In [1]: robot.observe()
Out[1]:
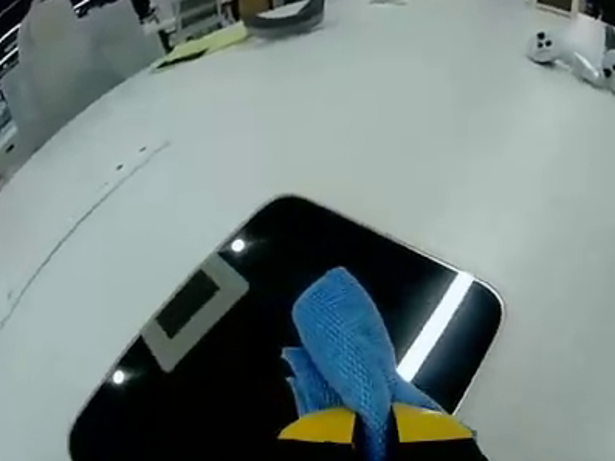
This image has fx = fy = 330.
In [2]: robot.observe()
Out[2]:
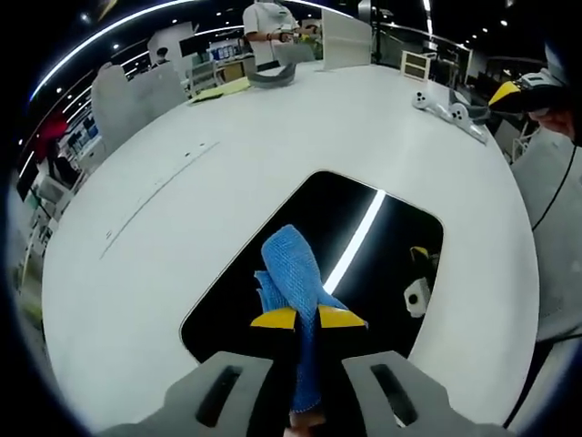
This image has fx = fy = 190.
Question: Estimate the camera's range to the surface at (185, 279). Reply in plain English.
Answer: The distance between the camera and the surface at (185, 279) comes out to 149 mm.

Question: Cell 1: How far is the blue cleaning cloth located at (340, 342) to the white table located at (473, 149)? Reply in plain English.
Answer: The vector from the blue cleaning cloth located at (340, 342) to the white table located at (473, 149) has a length of 190 mm.

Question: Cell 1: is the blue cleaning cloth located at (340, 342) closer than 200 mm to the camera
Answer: yes

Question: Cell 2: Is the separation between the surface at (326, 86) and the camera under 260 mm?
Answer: no

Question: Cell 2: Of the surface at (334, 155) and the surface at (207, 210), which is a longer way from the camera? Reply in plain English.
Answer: Between the surface at (334, 155) and the surface at (207, 210), the one lying at greater depth is the surface at (334, 155).

